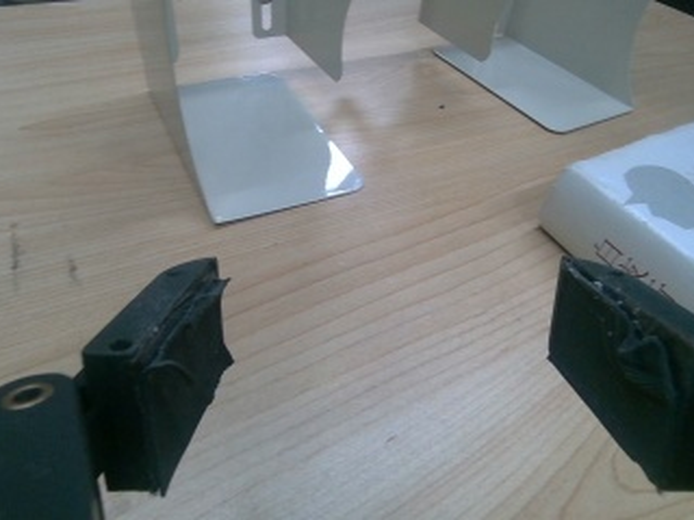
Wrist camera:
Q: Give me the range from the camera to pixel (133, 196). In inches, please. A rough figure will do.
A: 9
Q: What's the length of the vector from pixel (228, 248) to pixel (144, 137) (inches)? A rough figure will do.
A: 4
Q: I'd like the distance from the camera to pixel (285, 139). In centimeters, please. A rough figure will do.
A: 27
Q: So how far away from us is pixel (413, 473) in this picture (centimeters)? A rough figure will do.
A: 16
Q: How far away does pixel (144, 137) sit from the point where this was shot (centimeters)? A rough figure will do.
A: 26
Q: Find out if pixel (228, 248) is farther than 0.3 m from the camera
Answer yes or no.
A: No
